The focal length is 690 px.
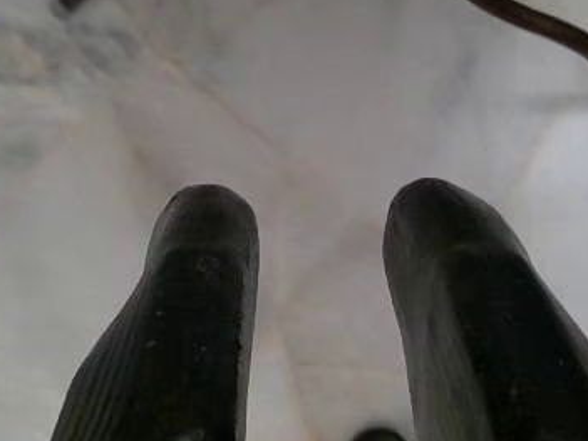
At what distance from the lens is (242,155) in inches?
28.95

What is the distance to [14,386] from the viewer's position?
695 mm

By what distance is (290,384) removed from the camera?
68.3 cm

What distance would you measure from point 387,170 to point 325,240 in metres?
0.101

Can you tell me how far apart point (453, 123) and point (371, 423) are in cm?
32.4

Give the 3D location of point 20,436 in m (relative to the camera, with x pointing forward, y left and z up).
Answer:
(0.685, 0.274, -0.216)

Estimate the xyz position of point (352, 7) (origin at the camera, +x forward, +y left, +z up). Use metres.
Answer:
(0.782, -0.068, 0.250)

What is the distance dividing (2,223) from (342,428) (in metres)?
0.418

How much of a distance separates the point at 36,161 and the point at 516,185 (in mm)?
522

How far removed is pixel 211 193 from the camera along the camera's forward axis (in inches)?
4.29

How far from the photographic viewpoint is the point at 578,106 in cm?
73.7

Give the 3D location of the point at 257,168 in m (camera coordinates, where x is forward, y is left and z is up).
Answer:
(0.731, 0.041, 0.057)

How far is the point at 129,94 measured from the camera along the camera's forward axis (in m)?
0.754

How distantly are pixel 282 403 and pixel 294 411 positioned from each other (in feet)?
0.046

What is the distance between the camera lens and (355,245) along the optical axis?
70.9 cm

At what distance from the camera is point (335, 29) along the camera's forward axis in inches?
30.49

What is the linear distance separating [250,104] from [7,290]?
12.89 inches

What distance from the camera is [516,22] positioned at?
0.626 meters
